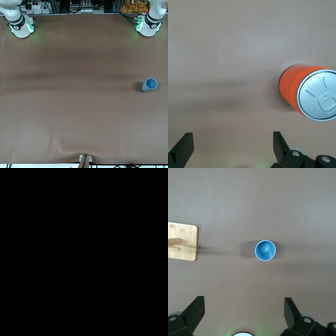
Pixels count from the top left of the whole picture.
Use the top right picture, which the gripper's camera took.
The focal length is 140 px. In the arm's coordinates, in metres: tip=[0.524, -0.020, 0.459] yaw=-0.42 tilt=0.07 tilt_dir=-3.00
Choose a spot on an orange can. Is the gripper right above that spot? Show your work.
Orange can: at (315, 95)
Spot straight below the gripper: (245, 81)
Offset right in the picture ≈ 0.222 m
Offset up in the picture ≈ -0.015 m
Picture right, in the arm's axes = (cos(yaw), sin(yaw)) = (cos(-0.42), sin(-0.42)) = (0.913, -0.408)
Picture up, in the arm's axes = (-sin(yaw), cos(yaw)) = (0.408, 0.913)
Move = offset right · picture right + offset up · picture up = 0.222 · (0.913, -0.408) + (-0.015) · (0.408, 0.913) = (0.197, -0.104) m
Goal = tip + move = (0.524, -0.020) + (0.197, -0.104) = (0.721, -0.124) m
Distance to move = √(0.197² + (-0.104)²) = 0.223 m
Lined up (within 0.02 m)? 0.223 ≥ 0.02, so no
